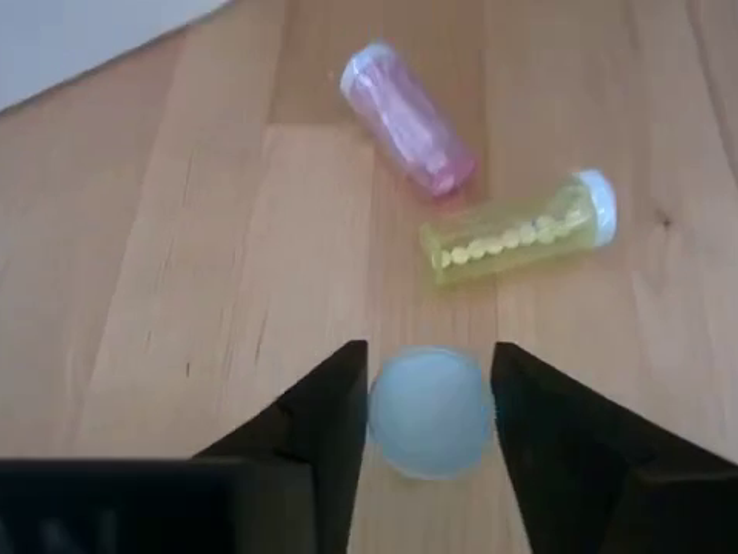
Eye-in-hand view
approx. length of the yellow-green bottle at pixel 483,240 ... 6.4 centimetres
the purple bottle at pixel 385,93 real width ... 2.5 centimetres
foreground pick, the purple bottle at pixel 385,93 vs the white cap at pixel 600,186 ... the white cap
